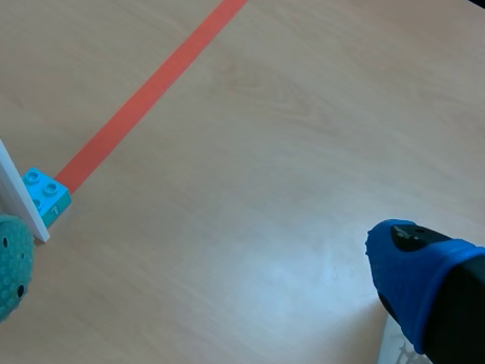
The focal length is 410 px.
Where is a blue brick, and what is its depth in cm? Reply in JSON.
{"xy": [49, 195], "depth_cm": 29.6}
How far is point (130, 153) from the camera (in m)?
0.345
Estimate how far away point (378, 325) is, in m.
0.328
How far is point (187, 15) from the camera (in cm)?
41.9
